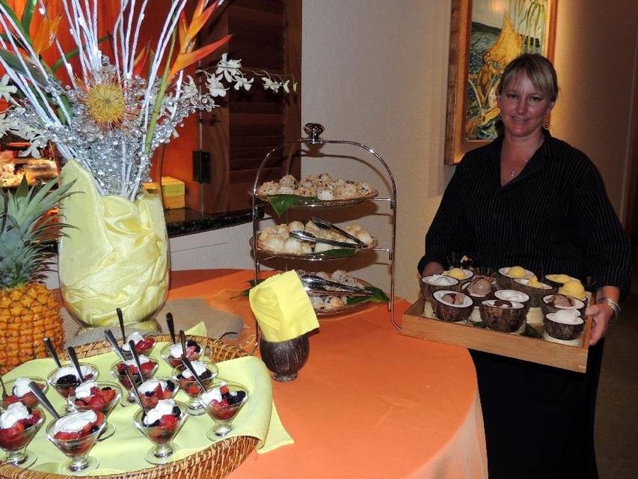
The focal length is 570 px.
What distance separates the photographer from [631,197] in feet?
21.6

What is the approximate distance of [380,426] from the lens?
1.05m

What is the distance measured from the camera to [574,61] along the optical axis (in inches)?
204

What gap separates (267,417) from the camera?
3.06 ft

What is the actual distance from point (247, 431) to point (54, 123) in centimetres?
81

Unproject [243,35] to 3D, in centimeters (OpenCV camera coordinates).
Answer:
(-32, -86, 242)

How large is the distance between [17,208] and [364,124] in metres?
2.31

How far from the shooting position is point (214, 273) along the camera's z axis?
6.87 ft

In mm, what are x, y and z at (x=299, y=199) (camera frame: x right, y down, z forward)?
(-54, -112, 1597)

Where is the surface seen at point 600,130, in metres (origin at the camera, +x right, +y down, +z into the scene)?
(2.85, -1.10, 5.84)

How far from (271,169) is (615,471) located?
6.58 ft

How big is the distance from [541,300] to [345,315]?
54 cm

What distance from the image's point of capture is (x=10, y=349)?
3.83ft

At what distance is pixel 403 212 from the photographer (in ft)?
12.0

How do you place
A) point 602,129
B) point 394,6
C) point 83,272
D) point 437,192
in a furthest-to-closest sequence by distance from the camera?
point 602,129, point 437,192, point 394,6, point 83,272

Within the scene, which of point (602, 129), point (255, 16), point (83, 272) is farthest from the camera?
point (602, 129)

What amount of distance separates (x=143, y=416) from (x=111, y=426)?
98 mm

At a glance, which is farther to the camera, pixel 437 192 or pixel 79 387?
pixel 437 192

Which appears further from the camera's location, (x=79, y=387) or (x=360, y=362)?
(x=360, y=362)

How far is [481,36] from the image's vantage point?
12.6ft

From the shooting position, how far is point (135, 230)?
1293mm

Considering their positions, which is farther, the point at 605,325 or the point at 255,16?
the point at 255,16

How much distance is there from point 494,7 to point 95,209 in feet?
11.5
